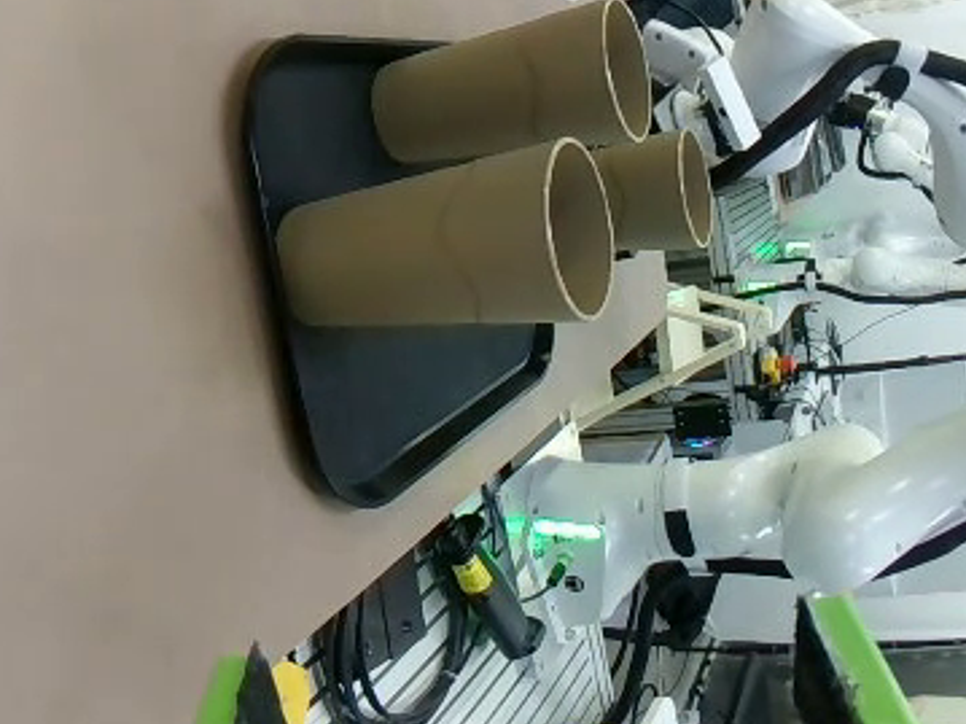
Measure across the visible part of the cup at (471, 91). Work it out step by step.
Real span ~ 16.2 cm
Edges: (372, 106), (644, 67)
Span in pixels = sqrt((644 - 372)**2 + (106 - 67)**2) = 275 px
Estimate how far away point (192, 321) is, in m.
0.416
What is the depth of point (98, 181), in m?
0.367
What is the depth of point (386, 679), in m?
0.801
